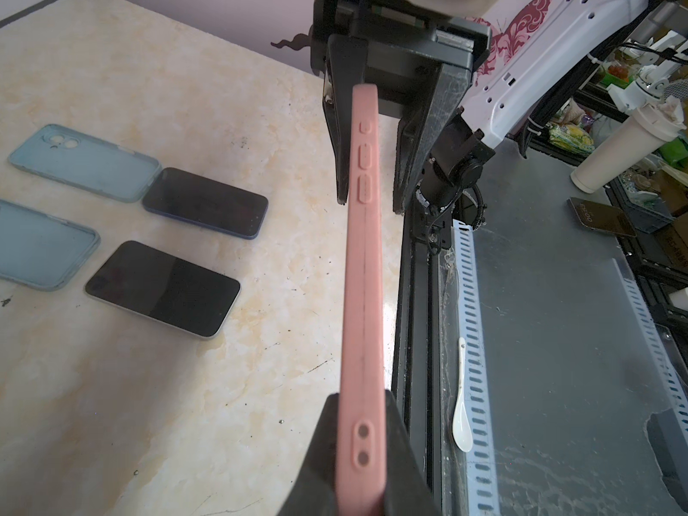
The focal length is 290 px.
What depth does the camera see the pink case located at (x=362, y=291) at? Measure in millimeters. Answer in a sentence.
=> The pink case located at (x=362, y=291) lies at roughly 80 mm from the camera.
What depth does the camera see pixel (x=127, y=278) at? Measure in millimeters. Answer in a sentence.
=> Pixel (x=127, y=278) lies at roughly 332 mm from the camera.
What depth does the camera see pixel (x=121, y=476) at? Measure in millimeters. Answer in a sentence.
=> Pixel (x=121, y=476) lies at roughly 262 mm from the camera.
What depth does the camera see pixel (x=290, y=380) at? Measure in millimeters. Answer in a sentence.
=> Pixel (x=290, y=380) lies at roughly 330 mm from the camera.
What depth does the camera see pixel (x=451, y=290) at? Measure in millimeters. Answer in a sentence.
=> Pixel (x=451, y=290) lies at roughly 438 mm from the camera.
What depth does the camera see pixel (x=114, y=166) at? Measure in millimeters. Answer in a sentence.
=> Pixel (x=114, y=166) lies at roughly 398 mm from the camera.
